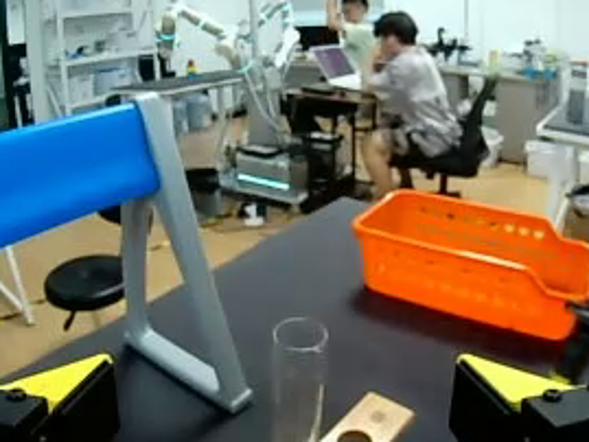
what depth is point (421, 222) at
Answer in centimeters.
64.7 centimeters
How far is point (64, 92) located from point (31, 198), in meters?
4.346 meters
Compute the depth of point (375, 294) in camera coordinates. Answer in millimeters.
569 millimeters
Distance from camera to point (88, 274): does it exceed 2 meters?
No
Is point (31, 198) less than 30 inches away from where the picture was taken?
Yes
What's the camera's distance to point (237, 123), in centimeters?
531.7 centimeters
